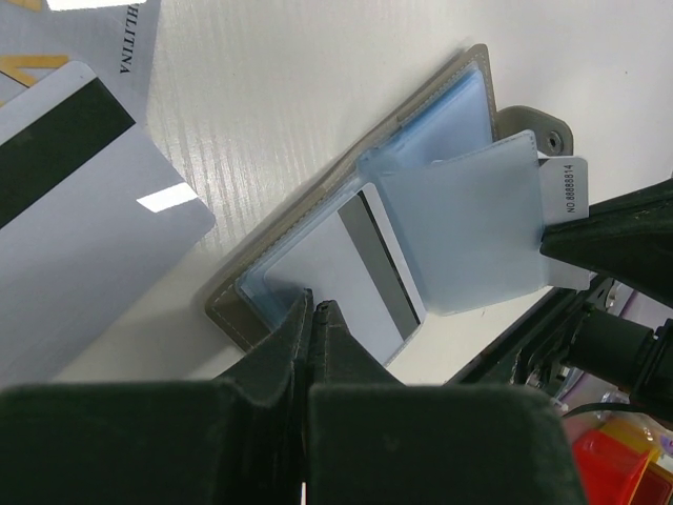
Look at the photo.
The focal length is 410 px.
* **which farther the point at (180, 139) vs the point at (347, 259):** the point at (347, 259)
* **distance between the point at (643, 122) and the point at (621, 238):** 0.328 meters
* **the point at (441, 318) camera distance:** 0.241 meters
* **closer to viewer the point at (504, 44) vs the point at (621, 238):** the point at (621, 238)
* **the point at (302, 265) observed depth:** 0.147 meters
* **the point at (441, 318) distance from the point at (180, 139):** 0.177 meters
* **the point at (643, 122) distance from lens:** 0.382 meters
* **the point at (347, 259) → the point at (302, 265) length:** 0.020 meters
